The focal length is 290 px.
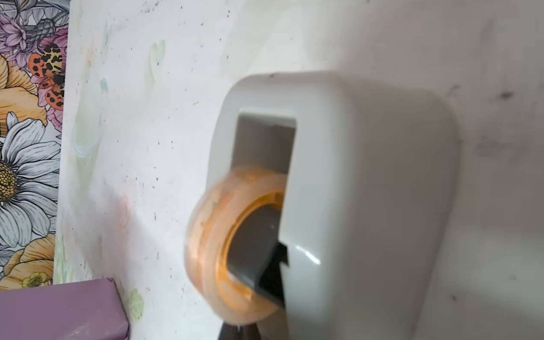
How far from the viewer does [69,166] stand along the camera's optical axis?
22.56 inches

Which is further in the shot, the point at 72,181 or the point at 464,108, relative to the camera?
the point at 72,181

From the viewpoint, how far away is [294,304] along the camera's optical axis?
7.3cm

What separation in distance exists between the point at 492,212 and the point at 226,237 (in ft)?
0.233

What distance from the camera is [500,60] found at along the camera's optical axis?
8.4 centimetres

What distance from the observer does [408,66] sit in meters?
0.099

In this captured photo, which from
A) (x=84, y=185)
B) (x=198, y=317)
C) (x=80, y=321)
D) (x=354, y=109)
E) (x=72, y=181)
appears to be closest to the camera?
(x=354, y=109)

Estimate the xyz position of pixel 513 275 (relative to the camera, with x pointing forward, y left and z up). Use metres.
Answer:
(0.081, -0.060, -0.025)

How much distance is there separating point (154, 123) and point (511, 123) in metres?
0.236

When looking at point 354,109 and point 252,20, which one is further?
point 252,20

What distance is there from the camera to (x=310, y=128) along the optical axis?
6.4 cm

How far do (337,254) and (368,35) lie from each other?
81mm

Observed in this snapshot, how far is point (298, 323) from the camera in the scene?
7.4 cm

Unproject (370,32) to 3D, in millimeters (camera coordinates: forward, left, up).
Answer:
(109, -35, 46)

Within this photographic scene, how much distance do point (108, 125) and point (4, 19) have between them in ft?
1.810

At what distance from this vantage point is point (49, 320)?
25.1 centimetres

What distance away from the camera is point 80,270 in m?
0.458
